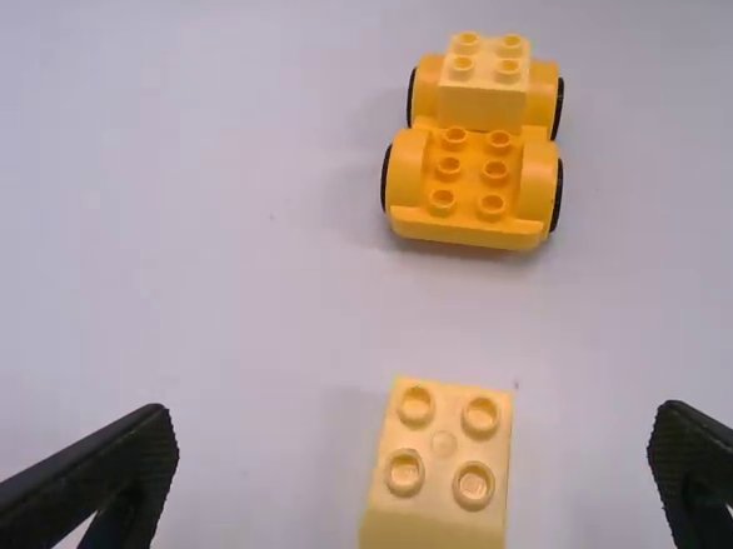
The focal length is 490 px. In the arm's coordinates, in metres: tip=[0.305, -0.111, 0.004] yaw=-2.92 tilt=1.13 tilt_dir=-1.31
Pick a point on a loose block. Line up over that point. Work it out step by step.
Loose block: pixel (438, 528)
Spot straight below the gripper: (424, 467)
Error right in the image ≈ 0.003 m
Error up in the image ≈ -0.013 m
Image right, in the arm's axes = (cos(yaw), sin(yaw)) = (cos(-2.92), sin(-2.92)) = (-0.976, -0.220)
Image up, in the arm's axes = (-sin(yaw), cos(yaw)) = (0.220, -0.976)
Move = error right × image right + error up × image up = 0.003 × (-0.976, -0.220) + (-0.013) × (0.220, -0.976) = (-0.006, 0.012) m
Goal = tip + move = (0.305, -0.111) + (-0.006, 0.012) = (0.299, -0.099) m
Distance to move = √((-0.006)² + 0.012²) = 0.013 m
Lined up before the move (within 0.02 m)? 0.013 < 0.02, so yes
